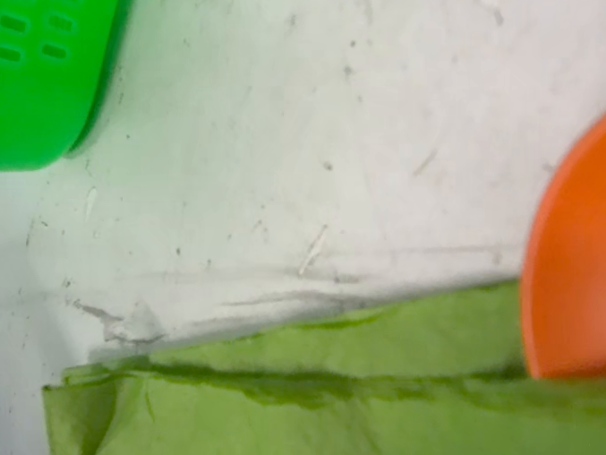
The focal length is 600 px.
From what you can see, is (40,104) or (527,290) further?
(40,104)

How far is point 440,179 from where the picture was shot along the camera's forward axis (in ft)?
0.297

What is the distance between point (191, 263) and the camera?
0.447 feet

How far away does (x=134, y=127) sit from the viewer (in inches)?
6.50

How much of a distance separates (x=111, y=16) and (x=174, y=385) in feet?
0.335

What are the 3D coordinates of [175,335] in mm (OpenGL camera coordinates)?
(-30, -23, -138)

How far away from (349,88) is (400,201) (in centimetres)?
2.3

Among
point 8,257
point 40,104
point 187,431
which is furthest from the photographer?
point 8,257

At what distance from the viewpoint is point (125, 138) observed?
0.550ft

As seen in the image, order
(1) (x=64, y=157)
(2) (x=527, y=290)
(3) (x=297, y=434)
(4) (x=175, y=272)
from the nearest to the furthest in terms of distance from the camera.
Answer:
(2) (x=527, y=290) < (3) (x=297, y=434) < (4) (x=175, y=272) < (1) (x=64, y=157)

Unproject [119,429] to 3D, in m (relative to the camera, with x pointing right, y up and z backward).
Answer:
(-0.043, -0.044, -0.139)

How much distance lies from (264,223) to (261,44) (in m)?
0.036

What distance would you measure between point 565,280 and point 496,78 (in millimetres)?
32

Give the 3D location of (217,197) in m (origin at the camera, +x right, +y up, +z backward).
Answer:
(-0.019, 0.006, -0.132)

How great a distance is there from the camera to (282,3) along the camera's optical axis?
123 millimetres

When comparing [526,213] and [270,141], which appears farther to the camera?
[270,141]

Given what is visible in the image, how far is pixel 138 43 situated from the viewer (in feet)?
0.557

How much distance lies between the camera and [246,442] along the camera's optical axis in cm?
10.6

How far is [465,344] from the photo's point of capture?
80mm

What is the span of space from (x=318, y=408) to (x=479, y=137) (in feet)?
0.147

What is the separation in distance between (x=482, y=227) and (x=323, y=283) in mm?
31

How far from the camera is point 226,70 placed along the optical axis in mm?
135

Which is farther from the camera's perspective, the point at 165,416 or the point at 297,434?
the point at 165,416
